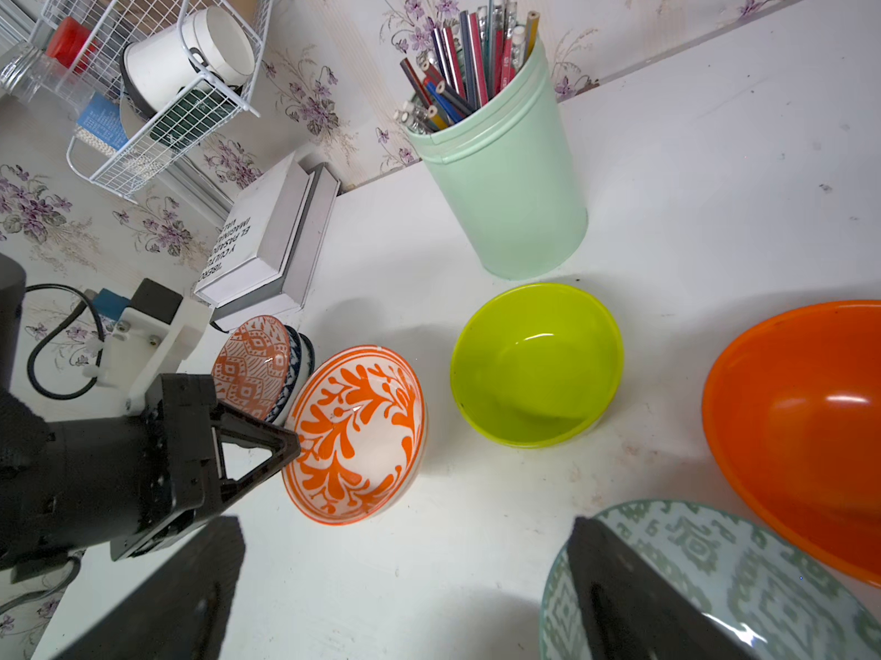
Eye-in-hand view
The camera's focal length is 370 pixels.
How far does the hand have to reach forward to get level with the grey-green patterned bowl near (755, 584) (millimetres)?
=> 37 millimetres
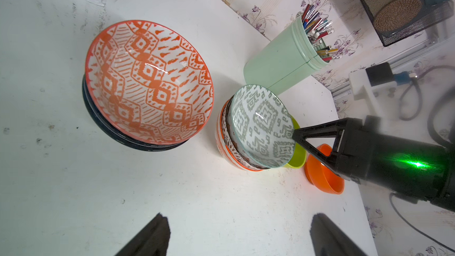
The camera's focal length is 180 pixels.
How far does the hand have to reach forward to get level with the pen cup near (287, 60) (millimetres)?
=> 287 millimetres
